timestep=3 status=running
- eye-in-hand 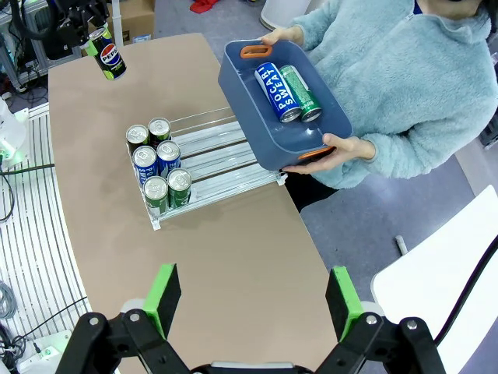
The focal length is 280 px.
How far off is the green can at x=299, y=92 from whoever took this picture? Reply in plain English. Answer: Along the camera's viewing axis, the green can at x=299, y=92 is 0.57 metres out.
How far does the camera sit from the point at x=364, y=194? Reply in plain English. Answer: The point at x=364, y=194 has a depth from the camera of 1.98 metres.
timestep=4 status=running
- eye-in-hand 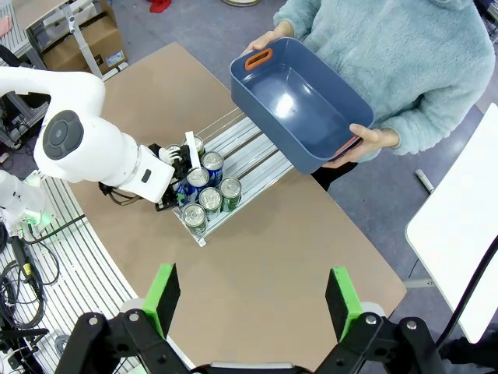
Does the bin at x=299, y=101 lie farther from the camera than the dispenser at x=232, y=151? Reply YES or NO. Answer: NO
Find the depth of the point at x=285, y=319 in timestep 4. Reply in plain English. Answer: The point at x=285, y=319 in timestep 4 has a depth from the camera of 0.68 metres.
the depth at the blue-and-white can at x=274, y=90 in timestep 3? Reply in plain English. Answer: The z-distance from the camera to the blue-and-white can at x=274, y=90 in timestep 3 is 0.57 metres.
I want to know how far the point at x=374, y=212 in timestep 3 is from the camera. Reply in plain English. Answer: The point at x=374, y=212 in timestep 3 is at a depth of 1.94 metres.
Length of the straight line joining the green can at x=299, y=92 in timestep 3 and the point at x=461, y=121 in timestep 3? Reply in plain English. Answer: The direct distance between the green can at x=299, y=92 in timestep 3 and the point at x=461, y=121 in timestep 3 works out to 0.35 metres.
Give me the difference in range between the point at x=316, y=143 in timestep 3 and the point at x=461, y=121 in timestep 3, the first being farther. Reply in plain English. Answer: The difference in camera distance, the point at x=316, y=143 in timestep 3 minus the point at x=461, y=121 in timestep 3, is 0.18 metres.
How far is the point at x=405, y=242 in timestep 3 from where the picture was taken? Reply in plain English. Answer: Seen from the camera, the point at x=405, y=242 in timestep 3 lies at a depth of 1.92 metres.
